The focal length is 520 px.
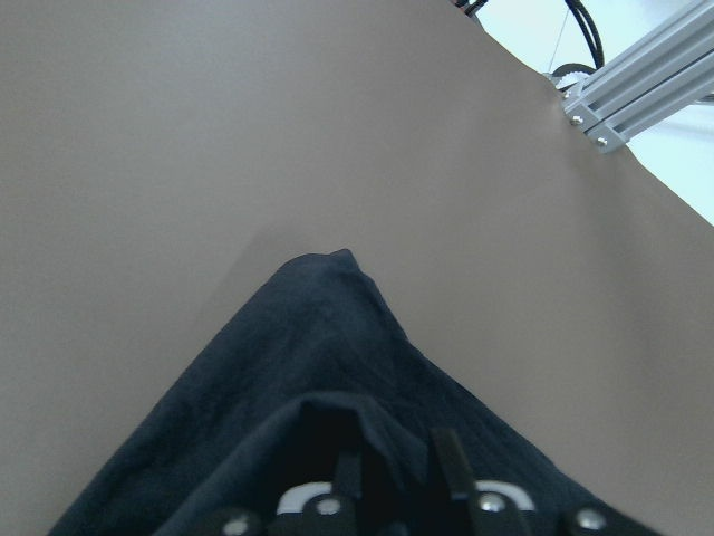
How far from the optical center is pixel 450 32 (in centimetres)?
48.8

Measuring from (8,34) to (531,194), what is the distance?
398mm

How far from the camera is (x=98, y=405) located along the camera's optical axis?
243 mm

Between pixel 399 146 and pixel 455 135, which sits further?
pixel 455 135

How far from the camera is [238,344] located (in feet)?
0.905

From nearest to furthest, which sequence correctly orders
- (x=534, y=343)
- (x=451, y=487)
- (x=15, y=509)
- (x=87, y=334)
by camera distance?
(x=451, y=487) → (x=15, y=509) → (x=87, y=334) → (x=534, y=343)

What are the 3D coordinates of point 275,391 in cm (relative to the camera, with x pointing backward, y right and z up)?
(-27.1, -4.3, -6.3)

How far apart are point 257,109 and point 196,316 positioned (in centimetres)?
15.8

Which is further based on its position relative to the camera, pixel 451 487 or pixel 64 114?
pixel 64 114

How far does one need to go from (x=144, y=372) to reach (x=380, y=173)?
21.9cm

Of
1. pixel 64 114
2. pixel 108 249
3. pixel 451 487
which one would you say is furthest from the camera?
pixel 64 114

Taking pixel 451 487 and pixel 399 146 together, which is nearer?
pixel 451 487

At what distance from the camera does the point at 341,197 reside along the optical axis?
1.201 feet

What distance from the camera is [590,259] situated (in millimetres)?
463

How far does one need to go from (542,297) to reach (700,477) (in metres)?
0.188

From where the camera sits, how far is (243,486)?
13.2 centimetres

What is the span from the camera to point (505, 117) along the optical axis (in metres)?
0.480

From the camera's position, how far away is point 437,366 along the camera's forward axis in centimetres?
33.7

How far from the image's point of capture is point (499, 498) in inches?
4.42

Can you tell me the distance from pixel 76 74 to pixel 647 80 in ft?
1.455

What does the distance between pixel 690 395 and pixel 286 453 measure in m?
0.439

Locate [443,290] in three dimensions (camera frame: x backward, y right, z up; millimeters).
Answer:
(-376, 62, -15)

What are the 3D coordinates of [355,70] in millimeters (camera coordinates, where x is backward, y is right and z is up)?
(-417, -2, 160)
